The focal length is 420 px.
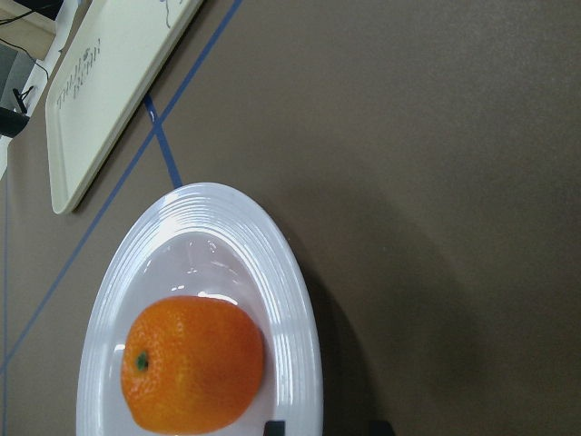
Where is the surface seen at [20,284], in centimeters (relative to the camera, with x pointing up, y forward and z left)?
(-9.0, 55.4, 35.9)

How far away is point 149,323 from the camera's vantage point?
20.5 cm

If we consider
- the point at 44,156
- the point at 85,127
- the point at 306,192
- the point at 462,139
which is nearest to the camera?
the point at 462,139

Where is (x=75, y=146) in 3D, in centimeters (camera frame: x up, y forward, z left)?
(8.6, 51.4, 26.4)

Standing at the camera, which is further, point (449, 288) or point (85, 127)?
point (85, 127)

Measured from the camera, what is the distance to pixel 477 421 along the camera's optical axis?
0.503ft

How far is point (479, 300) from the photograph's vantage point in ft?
0.530

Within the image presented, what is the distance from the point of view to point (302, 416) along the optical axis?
0.160 metres

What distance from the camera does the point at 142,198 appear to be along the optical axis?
0.370 meters

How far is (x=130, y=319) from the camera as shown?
28.5cm

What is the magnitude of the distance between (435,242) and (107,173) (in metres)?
0.363

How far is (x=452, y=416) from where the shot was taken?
0.523ft

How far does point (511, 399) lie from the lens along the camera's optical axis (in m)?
0.147

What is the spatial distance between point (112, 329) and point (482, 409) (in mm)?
236

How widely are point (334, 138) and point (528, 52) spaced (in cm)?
9.8

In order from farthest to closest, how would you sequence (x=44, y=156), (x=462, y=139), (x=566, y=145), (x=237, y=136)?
1. (x=44, y=156)
2. (x=237, y=136)
3. (x=462, y=139)
4. (x=566, y=145)

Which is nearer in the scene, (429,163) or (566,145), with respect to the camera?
(566,145)

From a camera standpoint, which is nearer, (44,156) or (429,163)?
(429,163)

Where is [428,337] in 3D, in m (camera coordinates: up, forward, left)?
(-0.049, 0.172, -0.056)

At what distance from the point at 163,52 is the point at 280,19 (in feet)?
0.470

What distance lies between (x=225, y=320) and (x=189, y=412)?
0.143 feet

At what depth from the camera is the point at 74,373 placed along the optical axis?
1.275ft

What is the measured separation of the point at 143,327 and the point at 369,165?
0.137 metres
